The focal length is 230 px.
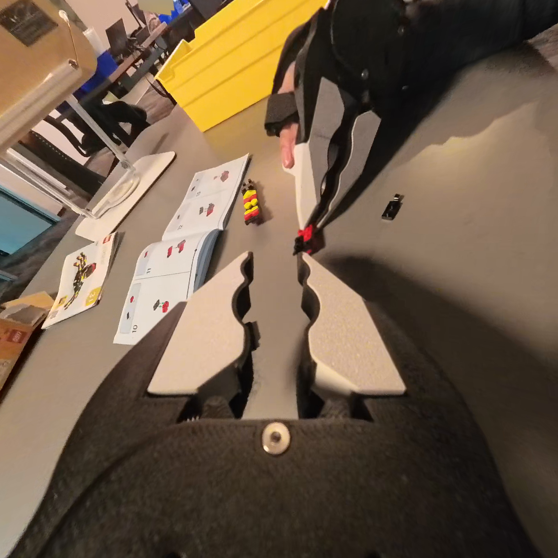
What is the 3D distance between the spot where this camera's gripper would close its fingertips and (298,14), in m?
0.39

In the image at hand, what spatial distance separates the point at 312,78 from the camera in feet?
0.51

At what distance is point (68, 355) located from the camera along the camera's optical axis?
0.27 m

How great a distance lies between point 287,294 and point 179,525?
0.15 m

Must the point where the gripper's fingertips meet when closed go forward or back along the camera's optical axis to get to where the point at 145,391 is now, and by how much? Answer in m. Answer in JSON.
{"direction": "back", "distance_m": 0.089}

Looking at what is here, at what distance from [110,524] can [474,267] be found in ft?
0.60

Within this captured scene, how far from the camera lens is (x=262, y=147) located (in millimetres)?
326

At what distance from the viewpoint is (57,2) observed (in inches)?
181.50

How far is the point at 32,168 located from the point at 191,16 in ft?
8.53

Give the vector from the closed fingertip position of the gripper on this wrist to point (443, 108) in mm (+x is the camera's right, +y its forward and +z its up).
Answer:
(151, 64, 142)

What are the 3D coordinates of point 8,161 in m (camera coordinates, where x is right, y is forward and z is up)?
(-0.397, 0.343, 0.172)

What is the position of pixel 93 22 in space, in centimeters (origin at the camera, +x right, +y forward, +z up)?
(-372.4, 469.8, 515.2)

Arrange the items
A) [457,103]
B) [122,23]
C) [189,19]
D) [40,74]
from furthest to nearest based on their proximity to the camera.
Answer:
[189,19]
[122,23]
[40,74]
[457,103]

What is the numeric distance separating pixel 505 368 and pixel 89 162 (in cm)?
527.8

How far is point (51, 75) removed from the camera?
341mm

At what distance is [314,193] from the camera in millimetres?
183

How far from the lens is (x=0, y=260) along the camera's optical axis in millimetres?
3517

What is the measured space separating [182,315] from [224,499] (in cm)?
5.8

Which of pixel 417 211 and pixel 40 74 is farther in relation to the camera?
pixel 40 74

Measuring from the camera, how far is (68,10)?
4.66 meters

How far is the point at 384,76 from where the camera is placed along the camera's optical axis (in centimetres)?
17.3

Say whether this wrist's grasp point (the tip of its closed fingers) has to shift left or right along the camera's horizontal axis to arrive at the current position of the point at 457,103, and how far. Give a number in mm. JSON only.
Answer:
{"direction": "right", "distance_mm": 161}

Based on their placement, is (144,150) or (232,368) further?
(144,150)

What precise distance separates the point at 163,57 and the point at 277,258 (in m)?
4.11

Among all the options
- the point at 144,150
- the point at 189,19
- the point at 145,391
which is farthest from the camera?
the point at 189,19

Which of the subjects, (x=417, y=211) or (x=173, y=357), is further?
(x=417, y=211)

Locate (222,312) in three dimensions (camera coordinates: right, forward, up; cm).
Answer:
(-2.2, 8.9, -1.3)
